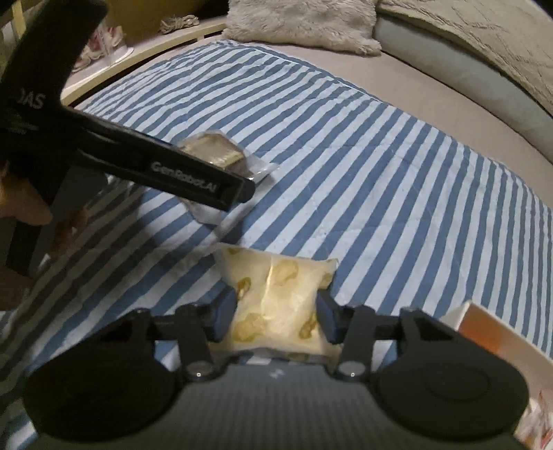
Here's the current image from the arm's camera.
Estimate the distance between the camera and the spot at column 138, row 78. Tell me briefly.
293 millimeters from the camera.
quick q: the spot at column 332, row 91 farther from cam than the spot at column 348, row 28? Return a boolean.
false
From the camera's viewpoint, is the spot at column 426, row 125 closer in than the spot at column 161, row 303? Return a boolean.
false
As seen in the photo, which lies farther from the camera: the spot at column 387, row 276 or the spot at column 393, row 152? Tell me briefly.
The more distant is the spot at column 393, row 152.
